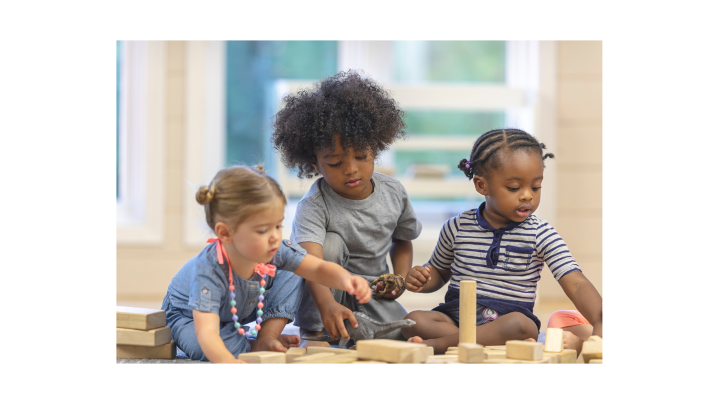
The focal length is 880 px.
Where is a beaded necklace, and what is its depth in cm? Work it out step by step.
Pixel: (261, 297)
Endpoints: (218, 239), (258, 331)
Apparent span = √((258 - 218)² + (331 - 239)²) = 100 px
Physical span ≈ 21.0 cm
Distance from the camera = focal length · physical span / apparent span = 880 · 21.0 / 100 = 184.8 cm
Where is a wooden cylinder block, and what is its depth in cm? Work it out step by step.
Pixel: (468, 312)
Endpoints: (467, 343), (468, 281)
Apparent span = √((468 - 467)² + (343 - 281)²) = 62 px
Physical span ≈ 12.8 cm
Distance from the camera = focal length · physical span / apparent span = 880 · 12.8 / 62 = 181.7 cm
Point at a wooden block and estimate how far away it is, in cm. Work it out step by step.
Pixel: (391, 351)
Endpoints: (357, 348), (426, 354)
Apparent span = √((426 - 357)² + (354 - 348)²) = 69 px
Physical span ≈ 12.9 cm
Distance from the camera = focal length · physical span / apparent span = 880 · 12.9 / 69 = 164.5 cm
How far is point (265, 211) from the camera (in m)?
1.732
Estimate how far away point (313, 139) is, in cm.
202.5
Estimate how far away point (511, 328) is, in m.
1.907
